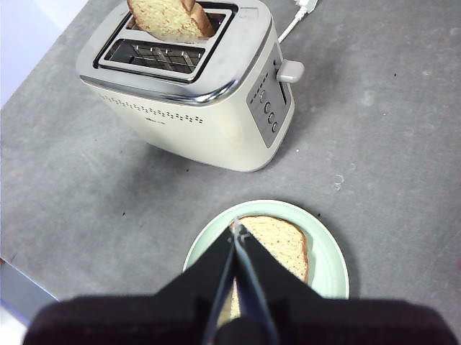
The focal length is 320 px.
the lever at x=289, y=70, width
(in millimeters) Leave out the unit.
28
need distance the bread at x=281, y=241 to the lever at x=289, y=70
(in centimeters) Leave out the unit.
20
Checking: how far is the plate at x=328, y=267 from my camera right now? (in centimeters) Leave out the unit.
39
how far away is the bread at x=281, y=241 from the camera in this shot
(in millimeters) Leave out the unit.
399
